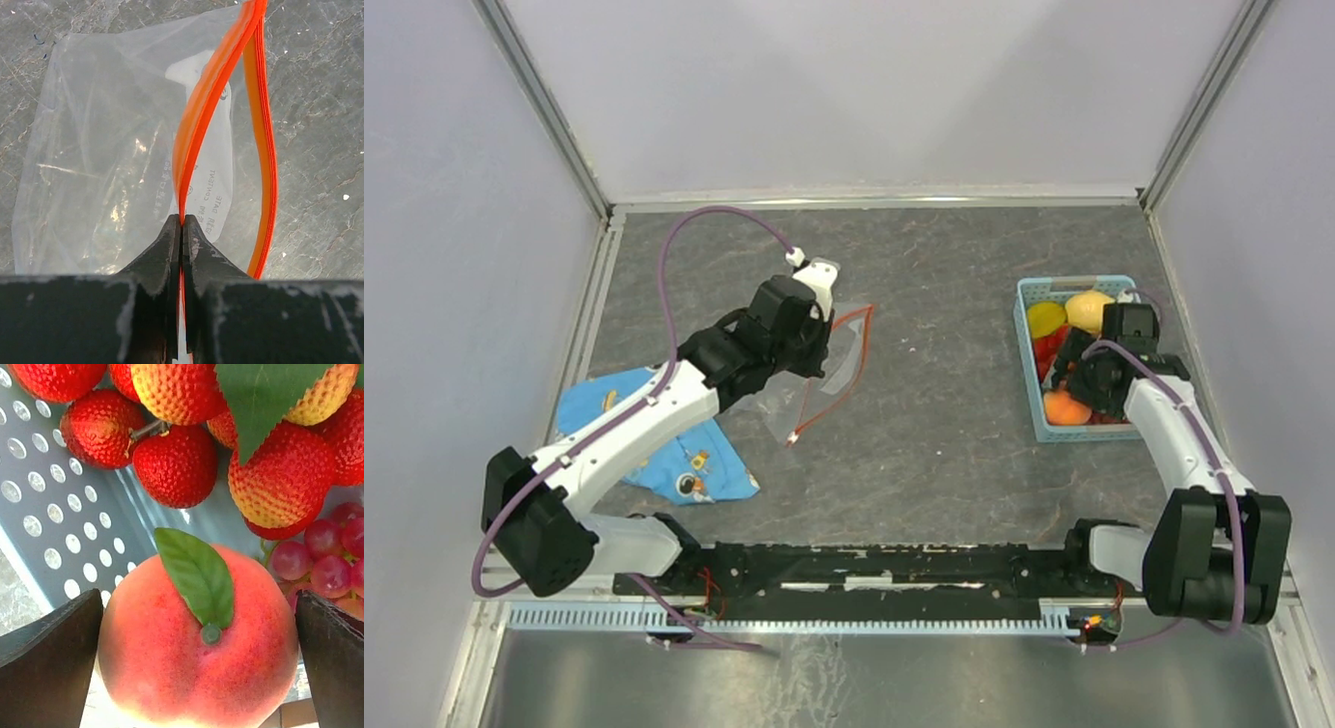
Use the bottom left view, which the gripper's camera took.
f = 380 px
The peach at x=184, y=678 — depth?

4.4 inches.

